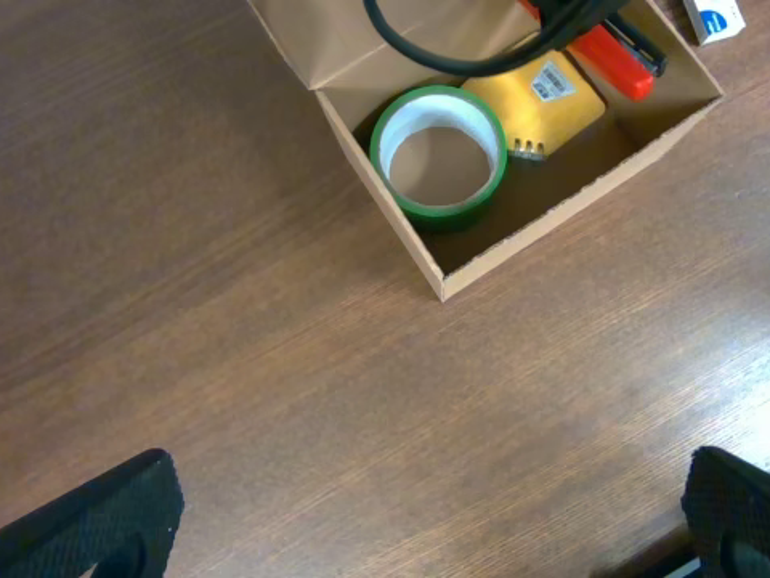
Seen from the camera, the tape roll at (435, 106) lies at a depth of 36.2 cm.
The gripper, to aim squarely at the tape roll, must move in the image up.
